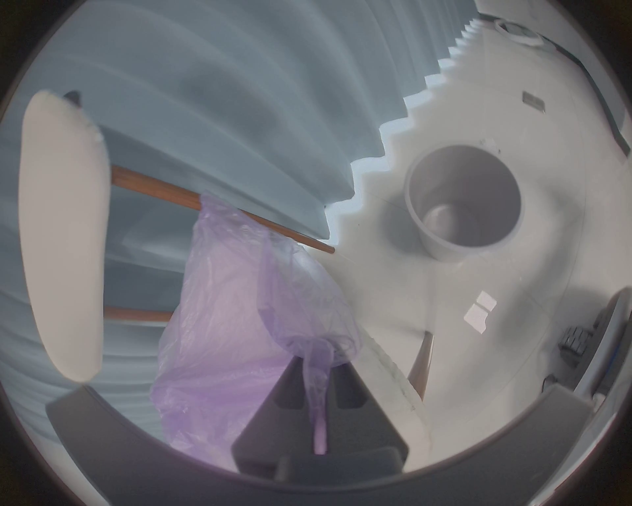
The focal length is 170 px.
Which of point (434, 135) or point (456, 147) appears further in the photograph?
point (434, 135)

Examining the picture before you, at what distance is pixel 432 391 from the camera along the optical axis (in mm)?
348

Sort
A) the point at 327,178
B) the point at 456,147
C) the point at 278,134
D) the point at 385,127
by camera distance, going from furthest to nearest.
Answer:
1. the point at 385,127
2. the point at 327,178
3. the point at 278,134
4. the point at 456,147

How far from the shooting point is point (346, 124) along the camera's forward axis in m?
0.440

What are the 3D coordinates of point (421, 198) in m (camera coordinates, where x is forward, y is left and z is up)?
(0.376, -0.265, 0.138)

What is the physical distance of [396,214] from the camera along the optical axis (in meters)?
0.528

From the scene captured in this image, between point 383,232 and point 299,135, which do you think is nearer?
point 299,135

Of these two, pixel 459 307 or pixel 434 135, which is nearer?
pixel 459 307

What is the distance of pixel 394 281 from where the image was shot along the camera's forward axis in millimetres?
491

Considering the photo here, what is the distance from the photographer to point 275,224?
399 millimetres

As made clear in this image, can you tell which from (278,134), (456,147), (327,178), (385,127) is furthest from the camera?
(385,127)

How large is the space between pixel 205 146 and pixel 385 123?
26.19 inches

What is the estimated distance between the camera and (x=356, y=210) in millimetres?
615

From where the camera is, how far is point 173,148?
20.7 centimetres

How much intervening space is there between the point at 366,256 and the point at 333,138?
400 mm

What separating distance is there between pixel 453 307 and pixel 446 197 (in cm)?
30.8

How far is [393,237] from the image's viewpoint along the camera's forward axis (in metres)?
0.519

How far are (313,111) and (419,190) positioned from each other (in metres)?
0.348

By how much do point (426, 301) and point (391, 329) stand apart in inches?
5.22

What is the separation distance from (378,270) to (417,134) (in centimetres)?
56.5

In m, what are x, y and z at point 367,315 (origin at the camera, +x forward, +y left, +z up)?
(0.518, -0.166, -0.199)

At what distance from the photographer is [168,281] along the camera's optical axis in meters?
0.387

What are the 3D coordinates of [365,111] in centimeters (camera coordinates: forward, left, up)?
(38.3, -14.0, 39.9)
